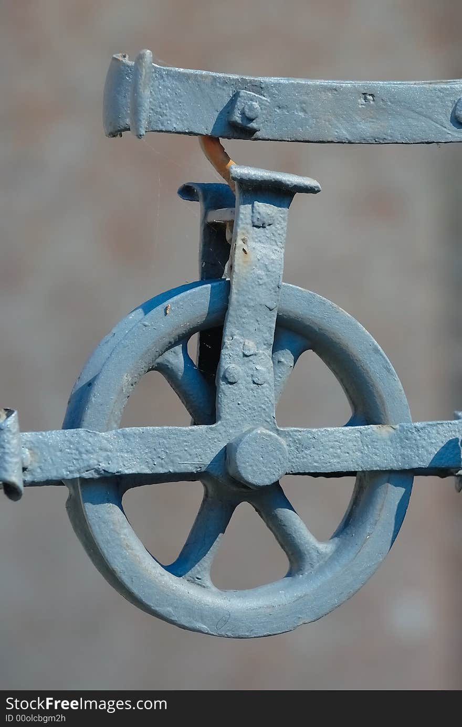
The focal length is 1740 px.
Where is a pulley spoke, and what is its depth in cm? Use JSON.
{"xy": [203, 539], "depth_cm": 105.5}
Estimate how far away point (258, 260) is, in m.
1.033
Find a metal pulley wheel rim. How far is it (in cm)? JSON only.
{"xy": [349, 536], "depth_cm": 107.0}
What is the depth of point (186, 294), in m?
1.026
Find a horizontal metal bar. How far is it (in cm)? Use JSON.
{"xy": [118, 453], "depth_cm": 100.5}
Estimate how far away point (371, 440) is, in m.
1.057
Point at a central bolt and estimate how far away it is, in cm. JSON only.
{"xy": [256, 457], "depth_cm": 102.5}
